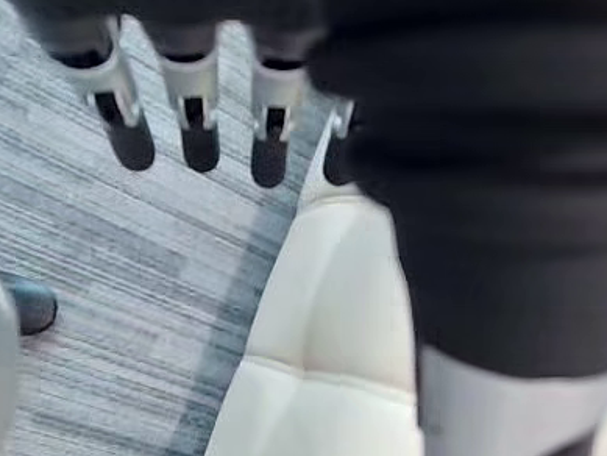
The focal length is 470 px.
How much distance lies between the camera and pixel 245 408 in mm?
436

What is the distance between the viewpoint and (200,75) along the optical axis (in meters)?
0.150

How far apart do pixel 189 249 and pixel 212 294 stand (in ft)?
0.212

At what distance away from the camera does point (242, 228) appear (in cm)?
62.4

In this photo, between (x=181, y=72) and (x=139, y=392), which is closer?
(x=181, y=72)

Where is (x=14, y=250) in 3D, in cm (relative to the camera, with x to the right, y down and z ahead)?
(-31.7, 2.3, 48.9)

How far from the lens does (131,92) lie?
0.474 feet

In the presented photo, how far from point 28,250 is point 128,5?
1.666ft

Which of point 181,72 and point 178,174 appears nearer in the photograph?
point 181,72

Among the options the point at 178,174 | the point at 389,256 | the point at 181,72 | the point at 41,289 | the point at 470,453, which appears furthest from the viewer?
the point at 178,174

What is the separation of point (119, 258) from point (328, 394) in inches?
12.84

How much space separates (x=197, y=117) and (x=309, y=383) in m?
0.257

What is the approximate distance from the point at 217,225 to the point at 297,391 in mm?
294

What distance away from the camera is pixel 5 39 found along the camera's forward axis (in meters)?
0.530

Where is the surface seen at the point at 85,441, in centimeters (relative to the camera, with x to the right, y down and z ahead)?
(-24.7, 23.9, 48.4)

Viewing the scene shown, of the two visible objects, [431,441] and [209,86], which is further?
[209,86]

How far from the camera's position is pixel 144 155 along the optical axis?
17.3 centimetres

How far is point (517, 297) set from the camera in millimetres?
51

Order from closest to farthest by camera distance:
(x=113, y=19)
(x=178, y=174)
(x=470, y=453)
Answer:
1. (x=470, y=453)
2. (x=113, y=19)
3. (x=178, y=174)

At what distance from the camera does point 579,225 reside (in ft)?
0.153

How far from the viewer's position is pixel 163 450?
520 millimetres

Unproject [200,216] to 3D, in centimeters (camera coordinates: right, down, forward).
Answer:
(-13.3, -1.5, 59.9)

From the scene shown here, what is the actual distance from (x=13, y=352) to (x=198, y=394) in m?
0.484
